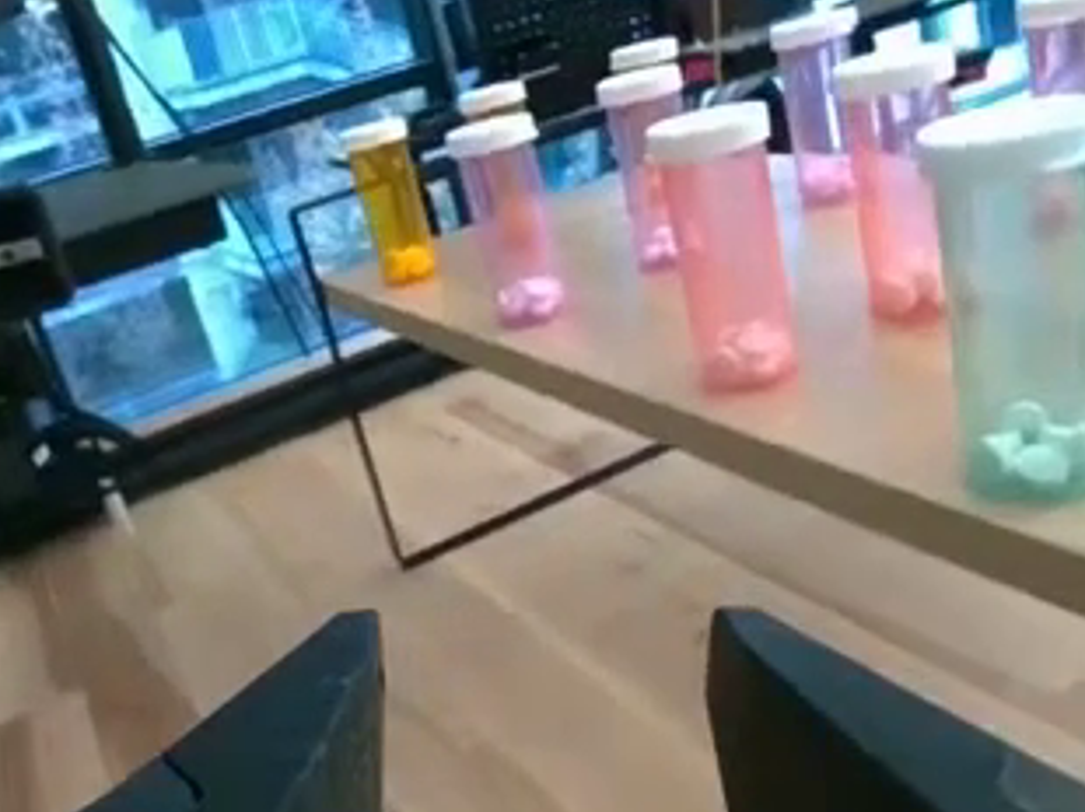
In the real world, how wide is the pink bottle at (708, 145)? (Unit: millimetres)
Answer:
That'd be about 22 mm.
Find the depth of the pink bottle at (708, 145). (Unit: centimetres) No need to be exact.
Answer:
It's 24 cm away.
